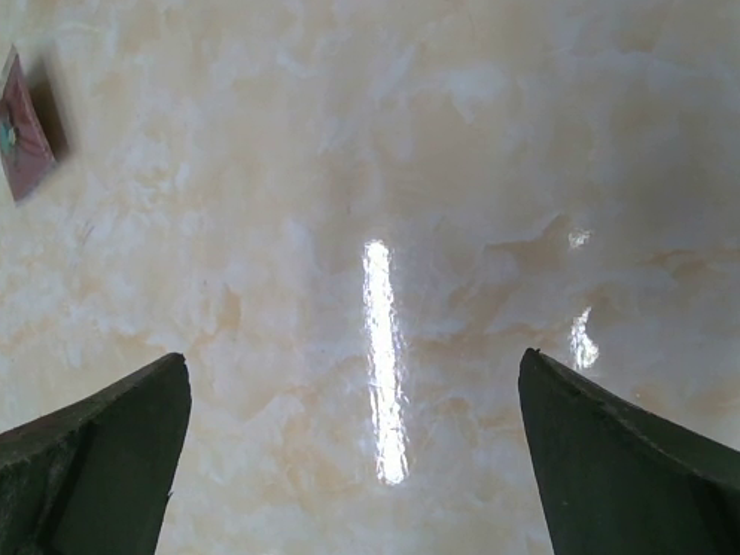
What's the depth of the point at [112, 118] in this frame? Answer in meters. Approximately 0.290 meters.
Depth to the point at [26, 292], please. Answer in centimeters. It's about 35.5 centimeters away.
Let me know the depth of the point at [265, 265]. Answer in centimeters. 24.4 centimeters or so.
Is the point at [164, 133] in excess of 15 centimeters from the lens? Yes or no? yes
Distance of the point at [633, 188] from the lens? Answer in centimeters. The point at [633, 188] sits about 16.4 centimeters away.
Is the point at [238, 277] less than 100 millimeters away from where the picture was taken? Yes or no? no
